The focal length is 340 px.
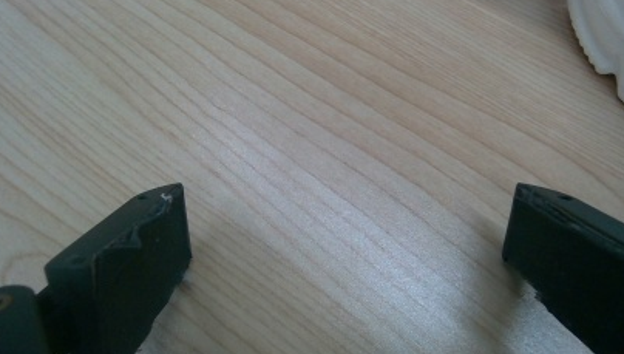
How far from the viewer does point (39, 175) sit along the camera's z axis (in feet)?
0.372

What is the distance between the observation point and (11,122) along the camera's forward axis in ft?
0.404

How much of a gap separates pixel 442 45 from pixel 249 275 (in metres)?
0.116

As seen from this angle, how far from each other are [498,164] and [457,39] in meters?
0.059

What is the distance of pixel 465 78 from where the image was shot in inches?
5.05

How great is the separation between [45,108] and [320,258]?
0.117 meters

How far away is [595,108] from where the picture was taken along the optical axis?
0.121 m

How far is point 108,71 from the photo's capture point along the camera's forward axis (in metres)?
0.133

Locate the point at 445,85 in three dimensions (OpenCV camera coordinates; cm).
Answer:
(5.1, -3.5, 12.7)

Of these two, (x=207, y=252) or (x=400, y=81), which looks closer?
(x=207, y=252)

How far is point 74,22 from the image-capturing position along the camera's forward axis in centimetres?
14.7

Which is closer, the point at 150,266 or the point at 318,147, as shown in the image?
the point at 150,266

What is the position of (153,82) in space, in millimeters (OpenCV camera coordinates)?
(-61, -37, 130)

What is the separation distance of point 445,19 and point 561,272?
0.115 m

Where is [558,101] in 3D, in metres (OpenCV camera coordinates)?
(0.092, -0.028, 0.123)

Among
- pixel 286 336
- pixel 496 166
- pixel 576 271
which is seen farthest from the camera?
pixel 496 166

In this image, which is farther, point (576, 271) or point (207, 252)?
point (207, 252)

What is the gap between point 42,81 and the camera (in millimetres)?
132

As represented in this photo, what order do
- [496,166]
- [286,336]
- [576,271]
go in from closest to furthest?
[576,271]
[286,336]
[496,166]

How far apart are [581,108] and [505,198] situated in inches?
2.00

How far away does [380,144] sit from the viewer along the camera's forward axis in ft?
0.379

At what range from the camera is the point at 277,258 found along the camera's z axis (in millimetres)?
99
